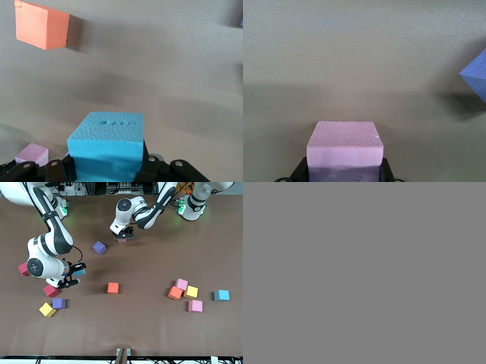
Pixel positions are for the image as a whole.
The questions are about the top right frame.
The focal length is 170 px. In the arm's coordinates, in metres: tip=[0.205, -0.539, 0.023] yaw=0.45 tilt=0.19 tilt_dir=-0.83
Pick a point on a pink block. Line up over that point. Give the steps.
Pink block: at (344, 154)
Spot straight below the gripper: (345, 171)
Offset right in the image ≈ 0.001 m
Offset up in the image ≈ 0.032 m
Image right, in the arm's axes = (cos(yaw), sin(yaw)) = (cos(0.45), sin(0.45)) = (0.900, 0.435)
Image up, in the arm's axes = (-sin(yaw), cos(yaw)) = (-0.435, 0.900)
Move = offset right · image right + offset up · image up = 0.001 · (0.900, 0.435) + 0.032 · (-0.435, 0.900) = (-0.013, 0.029) m
Goal = tip + move = (0.205, -0.539) + (-0.013, 0.029) = (0.192, -0.510) m
Distance to move = √((-0.013)² + 0.029²) = 0.032 m
Lined up already (within 0.02 m)? 0.032 ≥ 0.02, so no
